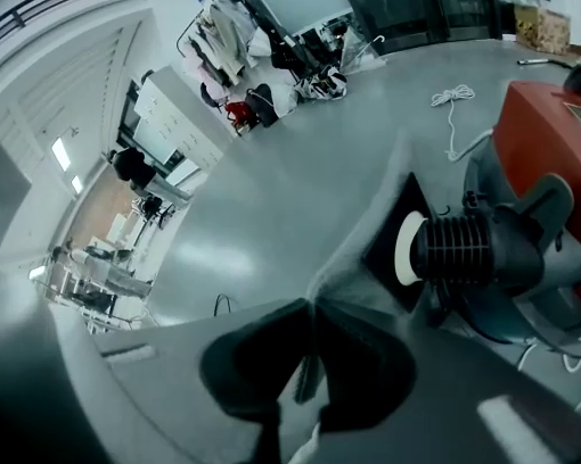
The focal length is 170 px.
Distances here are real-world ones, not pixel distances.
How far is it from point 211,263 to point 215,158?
7.665ft

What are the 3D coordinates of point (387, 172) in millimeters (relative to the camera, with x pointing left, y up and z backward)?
(-376, 230, -571)

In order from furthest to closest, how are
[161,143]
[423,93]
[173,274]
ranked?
[161,143], [173,274], [423,93]

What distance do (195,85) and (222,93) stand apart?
2.612 feet

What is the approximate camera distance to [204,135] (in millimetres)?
2266

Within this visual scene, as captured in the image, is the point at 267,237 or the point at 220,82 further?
the point at 220,82

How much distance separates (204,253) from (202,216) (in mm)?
479

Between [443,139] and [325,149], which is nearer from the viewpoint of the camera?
[443,139]

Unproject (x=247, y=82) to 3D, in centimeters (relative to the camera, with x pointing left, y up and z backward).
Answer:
(54.9, 170.2, -154.6)

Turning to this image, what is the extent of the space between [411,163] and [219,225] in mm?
1165

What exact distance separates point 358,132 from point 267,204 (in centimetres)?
64.3

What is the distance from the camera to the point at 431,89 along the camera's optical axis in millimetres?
602

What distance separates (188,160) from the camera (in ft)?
13.326

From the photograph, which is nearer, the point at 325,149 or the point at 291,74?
the point at 325,149

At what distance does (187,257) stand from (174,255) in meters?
0.312

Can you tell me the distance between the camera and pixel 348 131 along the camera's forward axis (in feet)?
2.757

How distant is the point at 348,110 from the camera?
3.142 ft

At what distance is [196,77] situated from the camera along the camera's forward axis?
1506 millimetres

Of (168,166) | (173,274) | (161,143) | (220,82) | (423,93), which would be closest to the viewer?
(423,93)

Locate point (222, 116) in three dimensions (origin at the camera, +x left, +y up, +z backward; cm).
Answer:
(111.7, 177.8, -228.7)

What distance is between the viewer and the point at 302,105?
4.913 feet

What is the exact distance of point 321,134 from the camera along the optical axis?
3.210ft

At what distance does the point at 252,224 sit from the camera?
928 mm
